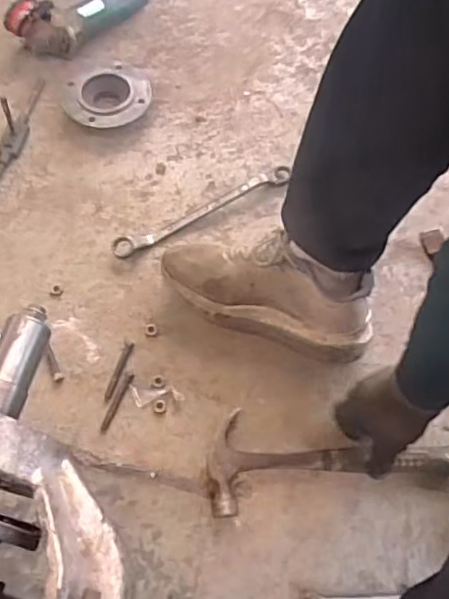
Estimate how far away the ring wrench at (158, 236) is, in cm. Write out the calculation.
Edges: (112, 252), (290, 172)
Actual size across the view ≈ 30.9 cm
Apparent size = √((290 - 112)² + (252 - 172)²) = 195 px
Focal length ≈ 560 px
Depth = focal length × actual size / apparent size = 560 × 30.9 / 195 = 88.7 cm
